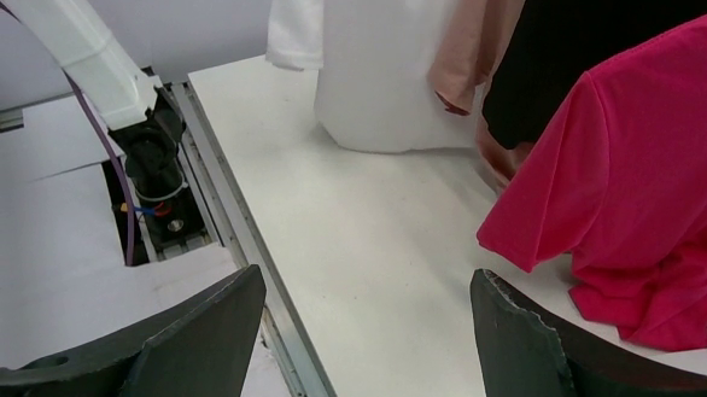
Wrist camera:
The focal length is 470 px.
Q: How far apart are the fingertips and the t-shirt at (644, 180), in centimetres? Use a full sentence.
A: Distance from the claw tips to the t-shirt at (644, 180) is estimated at 36.9 centimetres.
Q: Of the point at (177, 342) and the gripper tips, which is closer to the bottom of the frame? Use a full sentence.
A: The point at (177, 342) is nearer the bottom of the frame than the gripper tips.
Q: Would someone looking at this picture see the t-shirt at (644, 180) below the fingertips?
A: No.
